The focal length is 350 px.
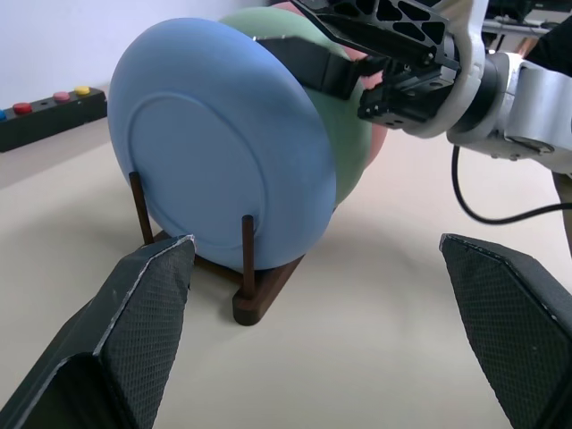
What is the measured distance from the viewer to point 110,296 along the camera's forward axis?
0.212 ft

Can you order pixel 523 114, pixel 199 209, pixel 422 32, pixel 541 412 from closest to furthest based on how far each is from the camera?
pixel 541 412 < pixel 422 32 < pixel 523 114 < pixel 199 209

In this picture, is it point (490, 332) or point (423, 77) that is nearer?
point (490, 332)

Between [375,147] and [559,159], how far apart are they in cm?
14.3

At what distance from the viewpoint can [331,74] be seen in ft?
0.754

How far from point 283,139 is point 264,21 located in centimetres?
10.3

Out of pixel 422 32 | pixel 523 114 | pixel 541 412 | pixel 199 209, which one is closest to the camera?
pixel 541 412

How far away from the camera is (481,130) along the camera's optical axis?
0.698 feet

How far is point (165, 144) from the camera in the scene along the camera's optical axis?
23.7cm

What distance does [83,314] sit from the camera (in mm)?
62

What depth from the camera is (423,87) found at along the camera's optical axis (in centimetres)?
18.2

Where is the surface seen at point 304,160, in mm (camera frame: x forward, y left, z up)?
(209, -11, 35)

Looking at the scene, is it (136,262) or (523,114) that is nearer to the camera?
(136,262)

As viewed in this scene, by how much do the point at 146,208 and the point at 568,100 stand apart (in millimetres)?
298

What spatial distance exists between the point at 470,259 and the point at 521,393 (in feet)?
0.098

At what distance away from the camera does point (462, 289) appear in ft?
0.291

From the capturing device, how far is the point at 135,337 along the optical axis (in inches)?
2.54

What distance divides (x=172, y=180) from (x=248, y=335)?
12.7 cm

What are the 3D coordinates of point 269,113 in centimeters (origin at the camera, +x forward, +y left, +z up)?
(19.7, 0.9, 6.0)

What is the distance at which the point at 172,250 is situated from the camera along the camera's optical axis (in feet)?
0.279

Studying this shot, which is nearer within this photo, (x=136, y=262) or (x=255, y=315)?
(x=136, y=262)

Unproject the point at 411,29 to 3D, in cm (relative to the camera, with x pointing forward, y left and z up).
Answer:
(15.9, -5.8, 8.7)

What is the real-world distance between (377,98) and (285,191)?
0.077 metres
